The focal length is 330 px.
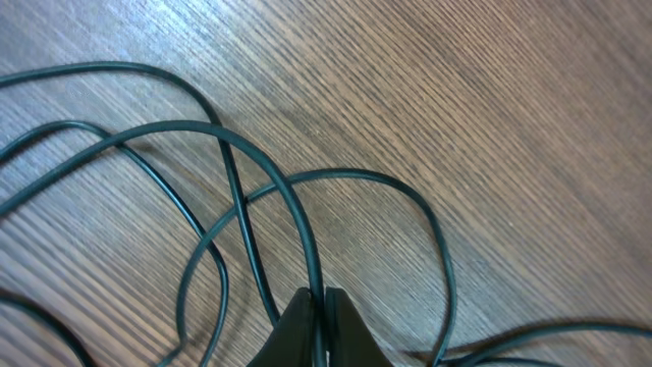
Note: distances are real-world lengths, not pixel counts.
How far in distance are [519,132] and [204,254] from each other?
0.159m

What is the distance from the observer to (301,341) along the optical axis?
0.065 metres

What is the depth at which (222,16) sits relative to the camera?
14.5 cm

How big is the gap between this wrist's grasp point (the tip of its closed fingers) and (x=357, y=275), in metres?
0.067

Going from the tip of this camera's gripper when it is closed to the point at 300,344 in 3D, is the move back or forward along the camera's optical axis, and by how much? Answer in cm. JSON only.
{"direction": "back", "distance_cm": 3.2}

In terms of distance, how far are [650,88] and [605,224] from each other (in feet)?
0.222

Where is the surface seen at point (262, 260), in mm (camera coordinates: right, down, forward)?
(-29, 37, 156)

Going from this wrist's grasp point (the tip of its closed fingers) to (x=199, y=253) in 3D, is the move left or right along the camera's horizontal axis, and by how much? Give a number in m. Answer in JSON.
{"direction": "left", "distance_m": 0.058}

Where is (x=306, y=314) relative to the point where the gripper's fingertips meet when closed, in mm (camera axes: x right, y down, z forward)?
(-4, -4, -19)

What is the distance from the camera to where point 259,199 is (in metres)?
0.153

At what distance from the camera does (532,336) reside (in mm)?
165

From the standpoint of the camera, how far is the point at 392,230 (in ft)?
0.516

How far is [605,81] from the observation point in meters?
0.155

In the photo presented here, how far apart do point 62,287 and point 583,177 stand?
0.254 metres

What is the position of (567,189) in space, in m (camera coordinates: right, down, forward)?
(0.119, 0.003, 0.159)

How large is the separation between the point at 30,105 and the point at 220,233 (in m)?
0.101

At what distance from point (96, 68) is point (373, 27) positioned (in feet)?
0.409

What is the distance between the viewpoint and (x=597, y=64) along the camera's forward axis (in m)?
0.154

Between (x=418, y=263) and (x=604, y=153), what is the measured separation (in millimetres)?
105

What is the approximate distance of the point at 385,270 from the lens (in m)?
0.159

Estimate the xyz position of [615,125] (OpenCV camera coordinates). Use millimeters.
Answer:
(140, -27, 157)

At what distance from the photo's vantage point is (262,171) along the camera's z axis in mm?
152
